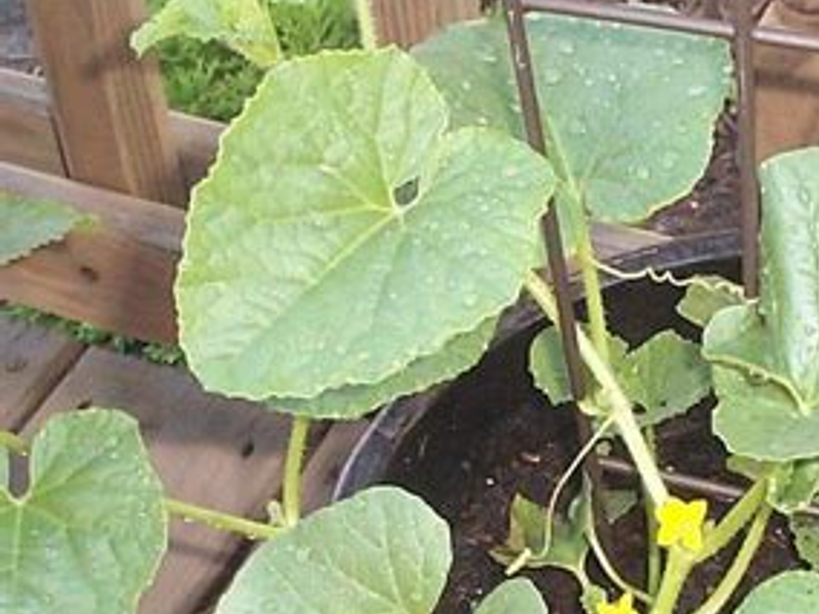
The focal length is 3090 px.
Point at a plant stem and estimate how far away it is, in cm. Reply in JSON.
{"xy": [609, 396], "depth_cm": 135.2}
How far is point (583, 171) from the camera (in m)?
1.40
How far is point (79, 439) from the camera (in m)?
1.38
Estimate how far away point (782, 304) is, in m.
1.34
